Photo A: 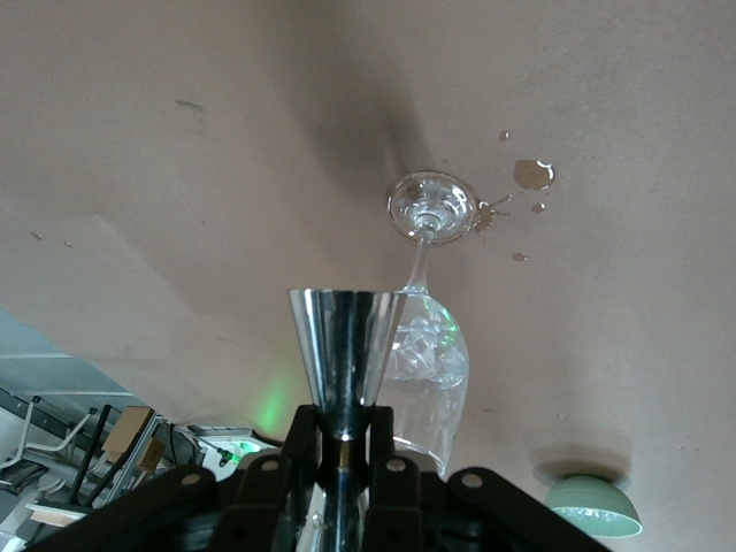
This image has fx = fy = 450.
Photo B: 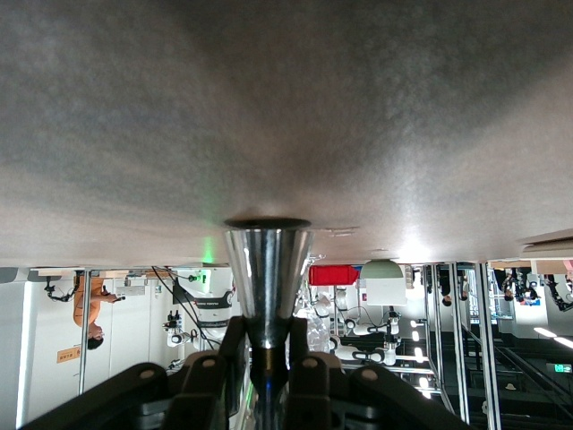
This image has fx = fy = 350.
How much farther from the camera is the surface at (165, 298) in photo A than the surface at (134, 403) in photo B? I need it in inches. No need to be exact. 17 inches.
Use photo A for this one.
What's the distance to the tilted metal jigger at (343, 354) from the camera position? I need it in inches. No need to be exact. About 5 inches.
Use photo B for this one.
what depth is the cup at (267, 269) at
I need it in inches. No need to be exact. About 5 inches.
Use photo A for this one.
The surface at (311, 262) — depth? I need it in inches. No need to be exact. About 17 inches.
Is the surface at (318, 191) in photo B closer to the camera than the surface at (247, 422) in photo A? Yep.
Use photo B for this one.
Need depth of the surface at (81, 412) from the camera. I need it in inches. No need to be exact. About 4 inches.
